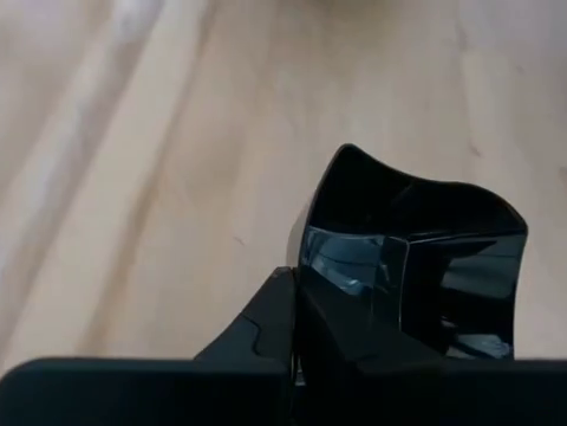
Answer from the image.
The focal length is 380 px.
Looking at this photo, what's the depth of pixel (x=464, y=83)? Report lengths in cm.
26
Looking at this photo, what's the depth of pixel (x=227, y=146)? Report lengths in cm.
23
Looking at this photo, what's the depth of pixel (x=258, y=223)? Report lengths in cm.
21
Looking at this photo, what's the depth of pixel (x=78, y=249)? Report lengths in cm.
20
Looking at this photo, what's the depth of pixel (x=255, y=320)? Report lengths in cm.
7
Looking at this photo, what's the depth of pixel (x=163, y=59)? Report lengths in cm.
27
